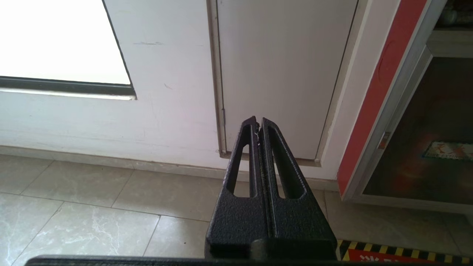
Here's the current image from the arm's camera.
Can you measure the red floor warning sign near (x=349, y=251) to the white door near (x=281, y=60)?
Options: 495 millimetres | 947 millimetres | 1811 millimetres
947 millimetres

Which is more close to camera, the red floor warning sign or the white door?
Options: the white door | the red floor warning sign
the white door

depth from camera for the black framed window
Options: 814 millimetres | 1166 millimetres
1166 millimetres

